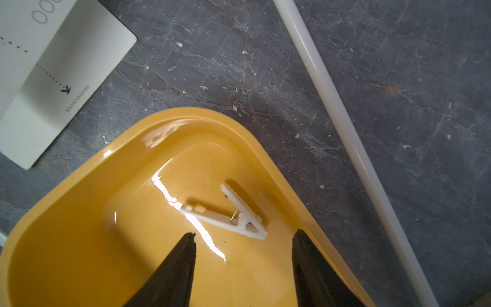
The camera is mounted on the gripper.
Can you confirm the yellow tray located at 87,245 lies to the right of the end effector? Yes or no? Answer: No.
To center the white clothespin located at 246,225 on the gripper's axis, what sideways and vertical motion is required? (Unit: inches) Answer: It's 0.1 inches right and 1.7 inches down.
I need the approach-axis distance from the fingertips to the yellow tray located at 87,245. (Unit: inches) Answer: About 0.8 inches along the axis.
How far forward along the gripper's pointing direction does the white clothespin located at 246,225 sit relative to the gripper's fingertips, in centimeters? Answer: Estimated 5.0 centimeters.
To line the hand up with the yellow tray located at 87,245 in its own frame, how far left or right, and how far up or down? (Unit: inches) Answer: The gripper should go 4.6 inches left and 1.2 inches down.
